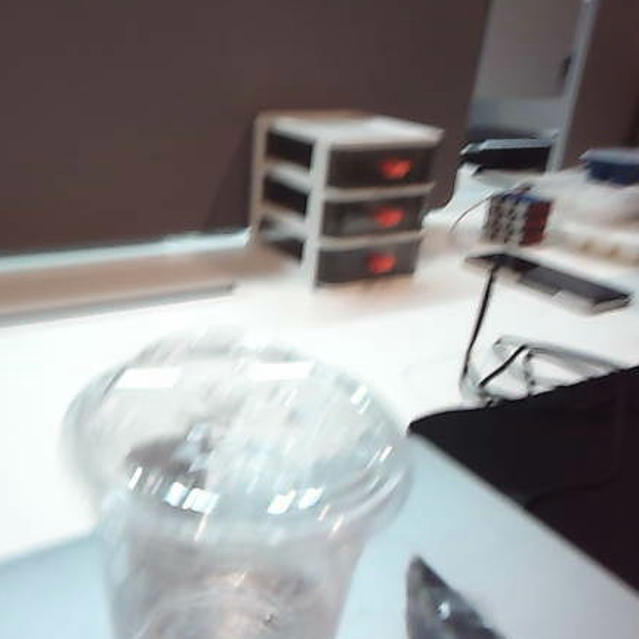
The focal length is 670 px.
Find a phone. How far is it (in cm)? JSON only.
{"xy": [590, 295], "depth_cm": 68.9}
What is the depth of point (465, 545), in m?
0.32
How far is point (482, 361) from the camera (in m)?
0.55
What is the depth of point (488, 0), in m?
0.83
